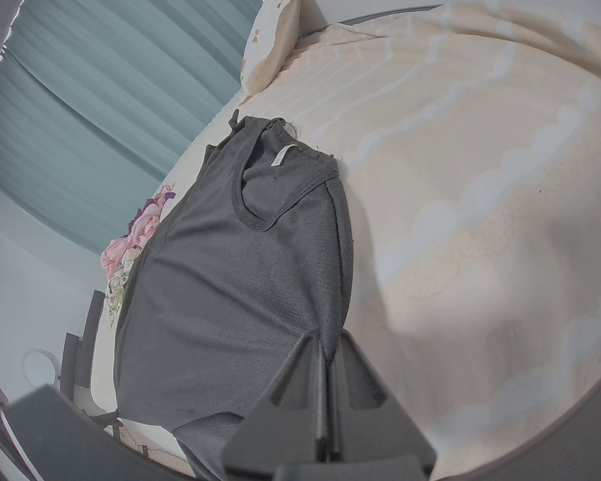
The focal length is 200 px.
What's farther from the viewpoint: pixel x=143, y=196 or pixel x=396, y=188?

pixel x=143, y=196

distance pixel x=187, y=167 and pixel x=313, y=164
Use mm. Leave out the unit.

697

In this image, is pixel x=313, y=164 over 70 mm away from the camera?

yes

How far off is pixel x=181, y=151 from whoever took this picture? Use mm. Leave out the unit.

1518

